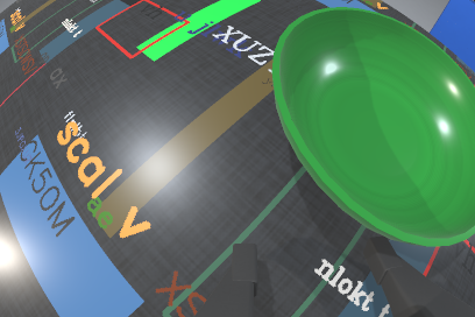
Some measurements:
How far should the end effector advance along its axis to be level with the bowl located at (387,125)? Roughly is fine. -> That'd be 6 cm.
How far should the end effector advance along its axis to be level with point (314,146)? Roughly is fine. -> That'd be 4 cm.
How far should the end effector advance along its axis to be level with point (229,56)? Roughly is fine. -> That'd be 10 cm.
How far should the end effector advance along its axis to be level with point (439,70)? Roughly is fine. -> That'd be 7 cm.
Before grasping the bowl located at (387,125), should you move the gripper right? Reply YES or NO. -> YES
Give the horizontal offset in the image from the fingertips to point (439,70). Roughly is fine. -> 10 cm to the right, more or less.
